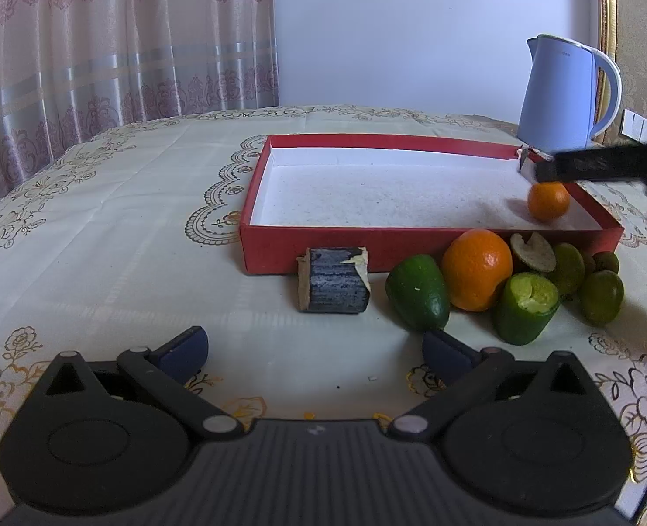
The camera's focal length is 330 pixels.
> I need to know which of the red tray at pixel (281, 250) and the point at (427, 286) is farther from the camera.
red tray at pixel (281, 250)
> Need the farther of the point at (373, 292) and the whole green avocado at pixel (419, 294) from the camera.
point at (373, 292)
> How far from the camera would you say the blue kettle at pixel (559, 95) is? I need it in cm. Round it. Leave out the unit.
40
> Given the table at pixel (107, 219) and the cut green fruit at pixel (528, 309), return the one farther from the camera.
table
> Distance, the dark blue block at pixel (334, 285) to the large orange at pixel (477, 276)? I need it in cm. Round it. Leave out the unit.
7
> depth check: the point at (83, 32) beyond the point at (338, 289)? Reply YES or NO.
YES
> Of the two, the large orange at pixel (477, 276) and the point at (495, 362), which one is farther back?
large orange at pixel (477, 276)
> If I'm looking through this camera, how far away is the dark blue block at pixel (334, 285)? I need it in cm. Round it. Leave out the unit.
15
